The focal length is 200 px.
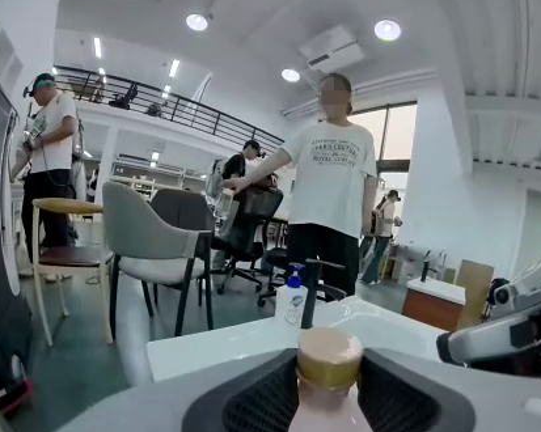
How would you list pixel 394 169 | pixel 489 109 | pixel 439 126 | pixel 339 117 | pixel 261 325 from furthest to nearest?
pixel 394 169 > pixel 439 126 > pixel 489 109 > pixel 339 117 > pixel 261 325

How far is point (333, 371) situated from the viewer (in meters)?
0.07

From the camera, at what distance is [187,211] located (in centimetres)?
126.4

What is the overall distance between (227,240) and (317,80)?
241.88 inches

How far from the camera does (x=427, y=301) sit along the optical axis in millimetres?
932

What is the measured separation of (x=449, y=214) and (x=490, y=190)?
0.94 meters

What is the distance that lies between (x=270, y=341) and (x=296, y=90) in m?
8.09

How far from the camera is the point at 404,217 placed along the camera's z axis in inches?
141.92

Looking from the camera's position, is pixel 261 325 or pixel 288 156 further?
pixel 288 156

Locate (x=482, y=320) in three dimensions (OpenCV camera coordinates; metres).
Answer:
(3.469, 1.640, 1.765)

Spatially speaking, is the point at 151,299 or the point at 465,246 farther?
the point at 465,246

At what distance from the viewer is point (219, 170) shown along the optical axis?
7.614 ft

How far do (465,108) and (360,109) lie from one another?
15.067ft

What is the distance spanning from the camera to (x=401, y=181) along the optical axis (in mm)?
4224

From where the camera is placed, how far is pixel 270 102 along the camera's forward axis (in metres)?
6.95

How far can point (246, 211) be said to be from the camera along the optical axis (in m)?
1.75

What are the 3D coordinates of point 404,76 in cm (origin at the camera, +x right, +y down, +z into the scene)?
(285.4, -352.1, 365.3)

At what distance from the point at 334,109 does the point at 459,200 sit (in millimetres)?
3606

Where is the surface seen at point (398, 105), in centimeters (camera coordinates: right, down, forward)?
(326.9, -324.9, 450.0)

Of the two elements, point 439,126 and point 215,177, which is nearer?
point 215,177

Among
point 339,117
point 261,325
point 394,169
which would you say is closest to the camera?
point 261,325

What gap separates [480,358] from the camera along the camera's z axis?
0.06 m

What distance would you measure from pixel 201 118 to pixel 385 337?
22.344ft
